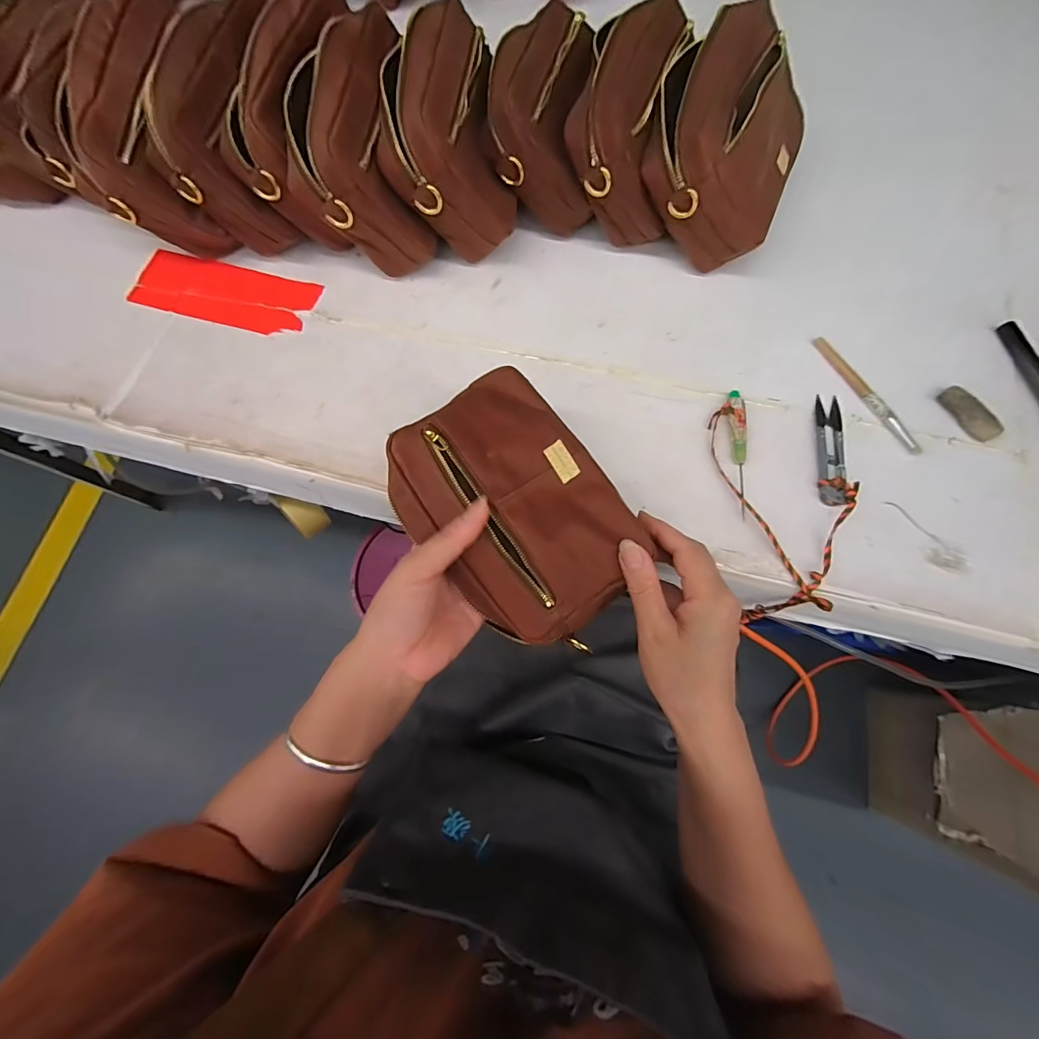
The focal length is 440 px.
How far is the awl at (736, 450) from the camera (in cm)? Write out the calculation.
Edge pixels: (730, 391), (744, 493)
Real size across the line of sight ~ 8.6 cm
Size in pixels = sqrt((744 - 730)**2 + (493 - 391)**2) = 103 px
Distance from the camera = focal length * real size / size in pixels = 440 * 8.6 / 103 = 36.7 cm
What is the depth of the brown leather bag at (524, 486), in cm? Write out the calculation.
Edge pixels: (427, 415), (596, 615)
Real size across the line of sight ~ 18.2 cm
Size in pixels = sqrt((596 - 427)**2 + (615 - 415)**2) = 262 px
Distance from the camera = focal length * real size / size in pixels = 440 * 18.2 / 262 = 30.6 cm
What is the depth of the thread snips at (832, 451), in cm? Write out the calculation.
Edge pixels: (832, 398), (838, 506)
Real size across the line of sight ~ 9.0 cm
Size in pixels = sqrt((838 - 832)**2 + (506 - 398)**2) = 108 px
Distance from the camera = focal length * real size / size in pixels = 440 * 9.0 / 108 = 36.7 cm
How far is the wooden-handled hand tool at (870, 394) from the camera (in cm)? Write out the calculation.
Edge pixels: (814, 339), (921, 452)
Real size across the line of sight ~ 13.5 cm
Size in pixels = sqrt((921 - 814)**2 + (452 - 339)**2) = 156 px
Distance from the camera = focal length * real size / size in pixels = 440 * 13.5 / 156 = 38.1 cm
